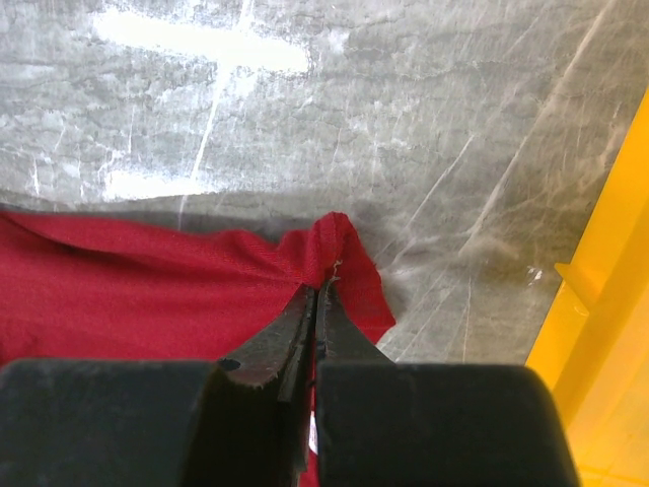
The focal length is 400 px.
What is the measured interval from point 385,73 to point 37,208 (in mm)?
182

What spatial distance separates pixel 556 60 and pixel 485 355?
126 mm

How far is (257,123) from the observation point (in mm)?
162

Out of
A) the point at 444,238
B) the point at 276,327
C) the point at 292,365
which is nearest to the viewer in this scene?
the point at 292,365

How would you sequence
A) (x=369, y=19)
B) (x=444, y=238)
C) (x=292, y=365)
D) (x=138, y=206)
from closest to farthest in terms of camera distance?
(x=292, y=365), (x=369, y=19), (x=444, y=238), (x=138, y=206)

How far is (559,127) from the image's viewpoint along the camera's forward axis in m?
0.142

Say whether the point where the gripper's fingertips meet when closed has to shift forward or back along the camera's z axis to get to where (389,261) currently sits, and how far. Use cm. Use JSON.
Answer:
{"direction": "forward", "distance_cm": 2.6}

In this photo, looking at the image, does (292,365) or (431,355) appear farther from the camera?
(431,355)

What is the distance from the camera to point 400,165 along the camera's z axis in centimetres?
15.8

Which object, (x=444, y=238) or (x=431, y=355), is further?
(x=431, y=355)

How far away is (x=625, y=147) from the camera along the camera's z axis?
0.458 feet

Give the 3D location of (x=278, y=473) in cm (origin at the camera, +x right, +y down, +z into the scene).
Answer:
(-0.9, 3.9, 6.6)

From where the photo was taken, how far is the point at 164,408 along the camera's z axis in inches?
1.24

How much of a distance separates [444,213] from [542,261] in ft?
0.147

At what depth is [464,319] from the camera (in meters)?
0.180

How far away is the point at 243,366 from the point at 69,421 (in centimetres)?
4.4

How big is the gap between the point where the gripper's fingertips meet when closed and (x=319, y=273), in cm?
0.9

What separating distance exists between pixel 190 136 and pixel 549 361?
7.11 inches

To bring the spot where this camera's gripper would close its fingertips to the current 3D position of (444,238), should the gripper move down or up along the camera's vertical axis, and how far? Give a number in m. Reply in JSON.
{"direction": "up", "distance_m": 0.019}

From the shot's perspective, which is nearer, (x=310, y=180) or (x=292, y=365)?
(x=292, y=365)

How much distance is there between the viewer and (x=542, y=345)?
0.173 m

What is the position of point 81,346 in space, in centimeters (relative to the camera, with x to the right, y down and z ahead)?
(-13.7, 5.8, 21.6)

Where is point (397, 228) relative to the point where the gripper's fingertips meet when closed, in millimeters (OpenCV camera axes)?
(33, -24, 19)

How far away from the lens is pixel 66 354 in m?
0.223

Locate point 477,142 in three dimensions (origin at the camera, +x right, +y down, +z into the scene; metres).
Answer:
(0.054, -0.037, 0.149)

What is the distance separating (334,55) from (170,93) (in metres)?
0.070

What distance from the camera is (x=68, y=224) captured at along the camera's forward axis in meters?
0.189
